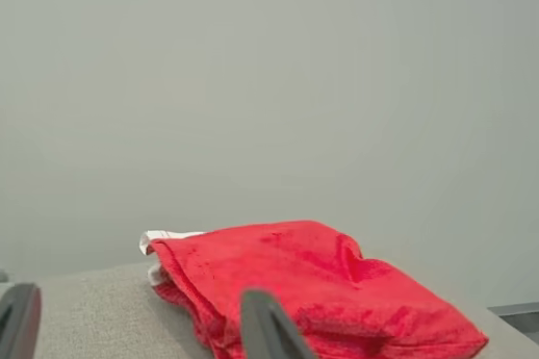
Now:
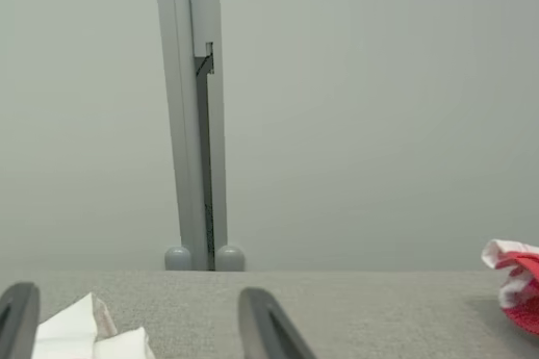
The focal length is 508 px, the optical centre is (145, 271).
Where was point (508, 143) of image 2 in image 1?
[208, 150]
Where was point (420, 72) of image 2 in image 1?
[126, 94]
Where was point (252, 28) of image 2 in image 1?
out of view
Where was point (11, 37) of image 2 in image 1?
out of view
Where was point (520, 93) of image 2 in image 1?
[208, 108]
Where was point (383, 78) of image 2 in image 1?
[96, 100]
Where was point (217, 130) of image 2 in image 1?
out of view
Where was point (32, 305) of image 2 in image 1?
on the gripper
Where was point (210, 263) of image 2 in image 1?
out of view
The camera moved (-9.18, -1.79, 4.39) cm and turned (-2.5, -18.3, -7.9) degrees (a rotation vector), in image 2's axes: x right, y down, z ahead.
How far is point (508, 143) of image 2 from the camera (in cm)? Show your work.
In image 1: (208, 150)
Lens distortion: too large to triangulate
Estimated depth ≈ 54.6 cm
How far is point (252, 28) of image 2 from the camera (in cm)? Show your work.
In image 1: out of view, so can't triangulate
Estimated depth ≈ 55.0 cm
